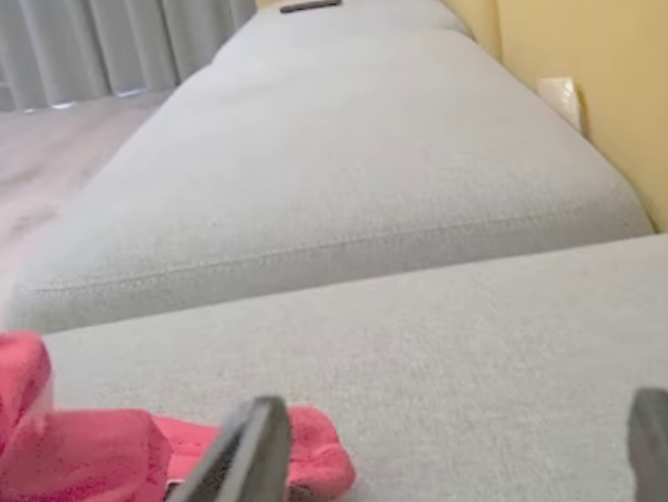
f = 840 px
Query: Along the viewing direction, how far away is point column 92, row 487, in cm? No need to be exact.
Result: 26 cm
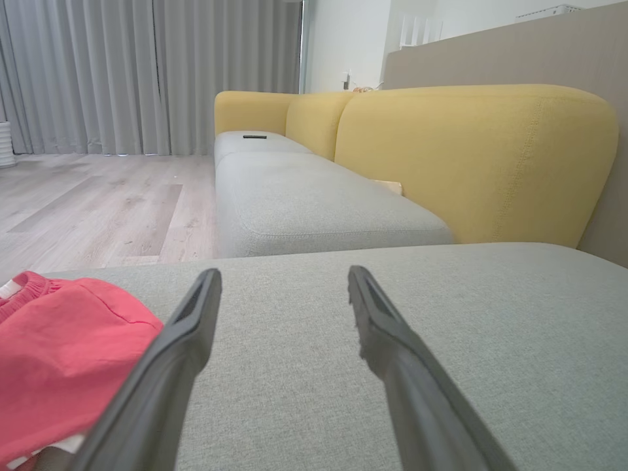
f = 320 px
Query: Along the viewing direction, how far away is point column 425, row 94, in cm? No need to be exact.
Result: 112 cm
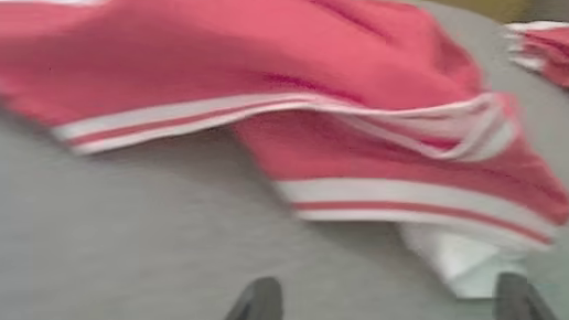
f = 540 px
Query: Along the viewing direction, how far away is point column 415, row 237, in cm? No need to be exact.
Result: 23 cm
